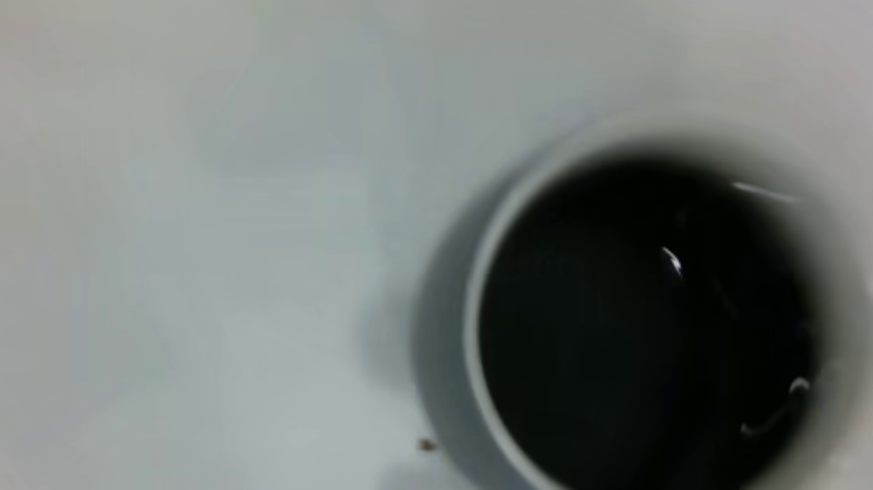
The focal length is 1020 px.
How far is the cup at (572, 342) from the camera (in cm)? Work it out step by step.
True span: about 12.3 cm
Opposite edges: (425, 281), (831, 449)
Apparent span = sqrt((831 - 425)^2 + (449 - 281)^2) = 439 px
Depth = focal length * true span / apparent span = 1020 * 12.3 / 439 = 28.6 cm
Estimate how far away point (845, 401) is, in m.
0.294
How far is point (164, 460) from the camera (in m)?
0.290
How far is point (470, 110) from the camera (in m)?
0.290
